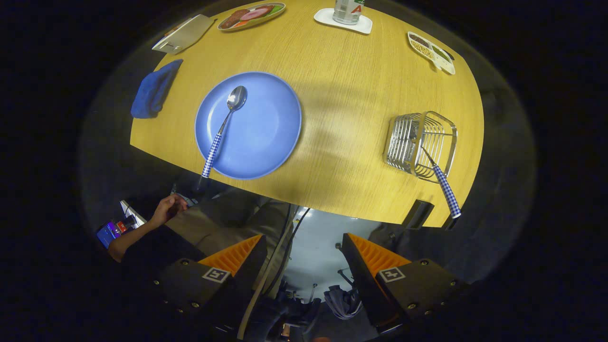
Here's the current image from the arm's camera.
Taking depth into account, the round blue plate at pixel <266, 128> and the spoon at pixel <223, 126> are 7.7cm apart.
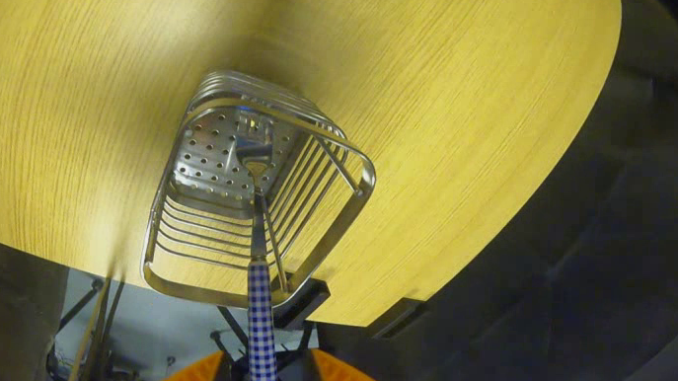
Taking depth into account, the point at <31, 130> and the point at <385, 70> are 21.6cm apart.
